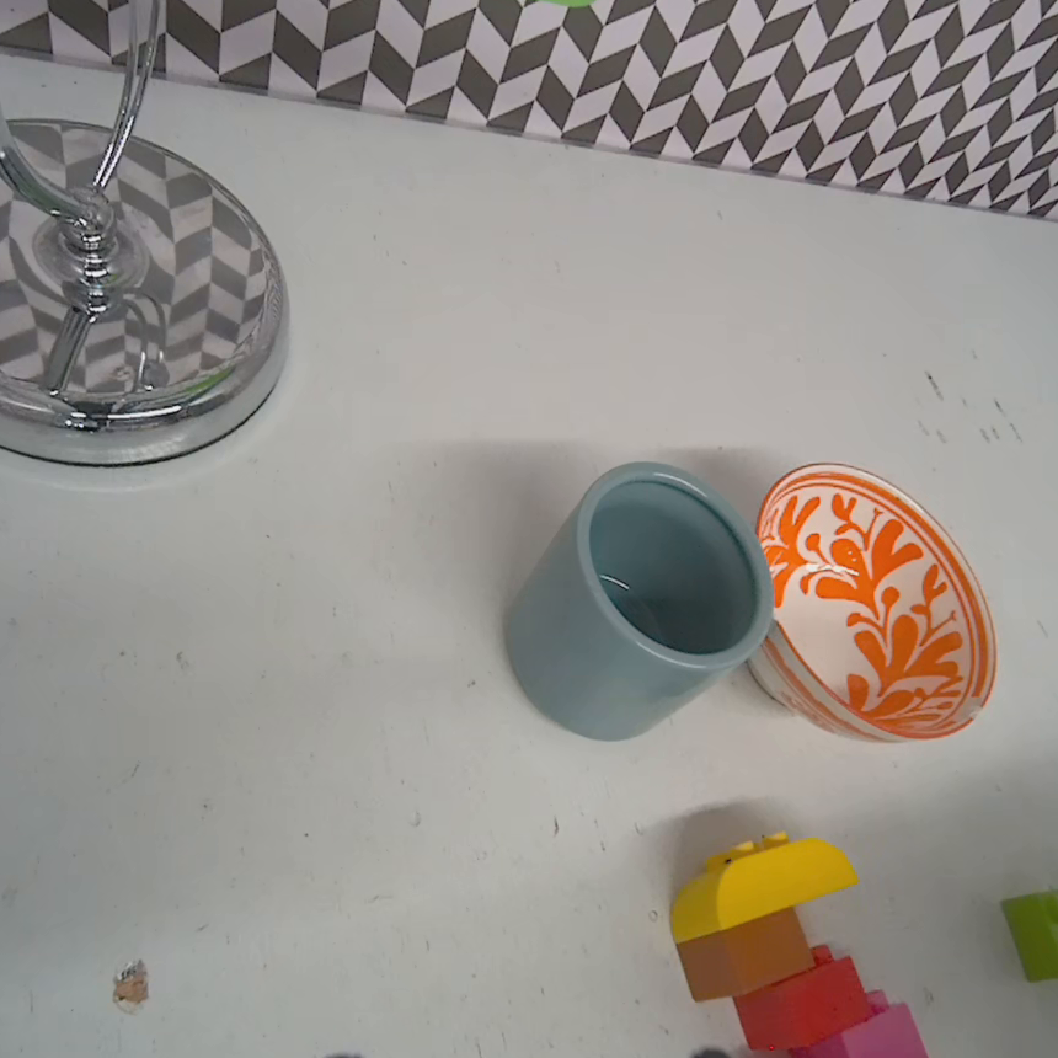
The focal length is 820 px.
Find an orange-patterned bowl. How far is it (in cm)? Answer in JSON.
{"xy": [875, 655], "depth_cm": 37.3}
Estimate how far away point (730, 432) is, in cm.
43.3
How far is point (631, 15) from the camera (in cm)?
45.3
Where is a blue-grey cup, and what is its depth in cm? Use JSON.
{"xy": [662, 577], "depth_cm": 32.7}
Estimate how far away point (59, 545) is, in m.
0.28
